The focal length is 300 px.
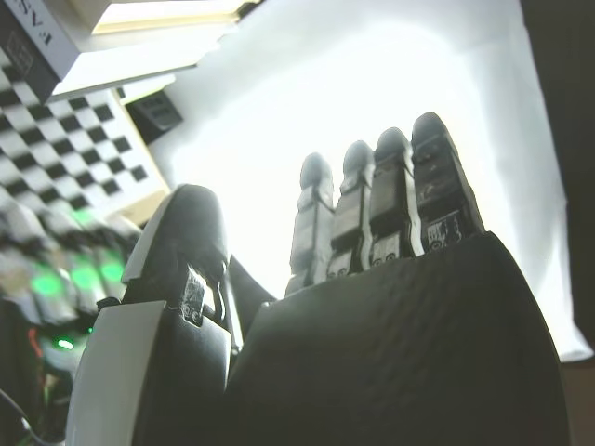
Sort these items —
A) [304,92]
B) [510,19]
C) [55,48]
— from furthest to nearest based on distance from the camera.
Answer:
[304,92] > [510,19] > [55,48]

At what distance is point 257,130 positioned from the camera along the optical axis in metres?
0.60

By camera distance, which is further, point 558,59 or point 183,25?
point 558,59

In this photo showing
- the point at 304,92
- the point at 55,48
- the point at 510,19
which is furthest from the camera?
the point at 304,92

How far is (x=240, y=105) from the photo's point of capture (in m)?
0.58

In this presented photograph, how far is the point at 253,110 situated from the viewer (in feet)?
1.89

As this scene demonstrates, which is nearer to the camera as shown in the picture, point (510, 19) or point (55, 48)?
point (55, 48)

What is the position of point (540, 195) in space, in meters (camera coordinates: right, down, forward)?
(0.352, -0.066, 0.482)

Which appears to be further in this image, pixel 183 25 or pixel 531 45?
pixel 531 45

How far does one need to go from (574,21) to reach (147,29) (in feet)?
1.50

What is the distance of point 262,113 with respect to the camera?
57.3cm

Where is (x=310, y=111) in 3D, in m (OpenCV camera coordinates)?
(-0.014, -0.221, 0.536)

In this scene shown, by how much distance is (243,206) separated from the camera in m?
0.76

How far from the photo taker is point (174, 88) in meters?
0.61

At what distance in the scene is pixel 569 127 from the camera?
1.354ft

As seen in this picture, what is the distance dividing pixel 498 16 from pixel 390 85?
0.15 metres

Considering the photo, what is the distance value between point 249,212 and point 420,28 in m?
0.51

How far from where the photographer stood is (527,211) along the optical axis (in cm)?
50.5

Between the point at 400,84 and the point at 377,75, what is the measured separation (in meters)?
0.04

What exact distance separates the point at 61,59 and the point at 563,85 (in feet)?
1.74

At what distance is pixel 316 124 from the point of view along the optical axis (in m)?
0.55

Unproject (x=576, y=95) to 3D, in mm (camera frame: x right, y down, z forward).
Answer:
(335, -184, 388)

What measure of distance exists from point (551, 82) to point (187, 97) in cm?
60.9
